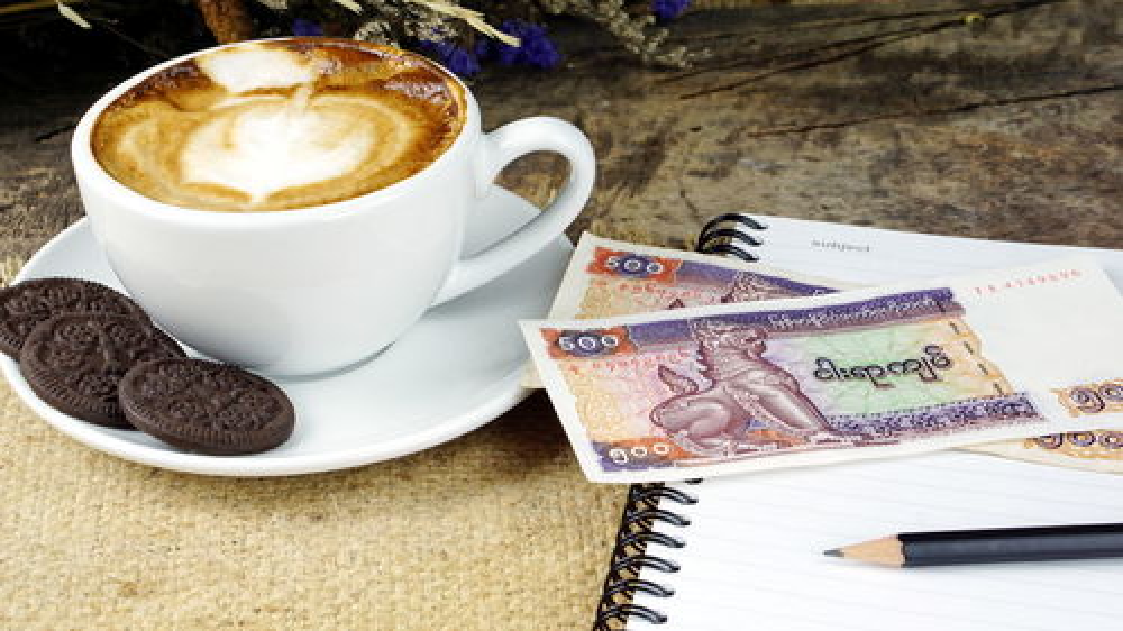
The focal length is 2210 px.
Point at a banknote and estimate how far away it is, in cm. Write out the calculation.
Location: (663, 284)
Endpoints: (558, 288), (854, 286)
Size in pixels = √((854 − 558)² + (288 − 286)²) = 296 px
Actual size ≈ 8.4 cm
Depth = focal length × actual size / size in pixels = 2210 × 8.4 / 296 = 62.7 cm
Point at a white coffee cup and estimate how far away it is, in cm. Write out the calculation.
Location: (320, 250)
Endpoints: (117, 277), (580, 209)
Size in pixels = √((580 − 117)² + (277 − 209)²) = 468 px
Actual size ≈ 12.0 cm
Depth = focal length × actual size / size in pixels = 2210 × 12.0 / 468 = 56.7 cm
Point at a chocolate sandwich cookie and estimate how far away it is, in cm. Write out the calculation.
Location: (207, 407)
Endpoints: (120, 389), (293, 423)
Size in pixels = √((293 − 120)² + (423 − 389)²) = 176 px
Actual size ≈ 4.4 cm
Depth = focal length × actual size / size in pixels = 2210 × 4.4 / 176 = 55.2 cm
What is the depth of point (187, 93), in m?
0.598
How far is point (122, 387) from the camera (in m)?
0.548
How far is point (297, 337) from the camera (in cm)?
57.4
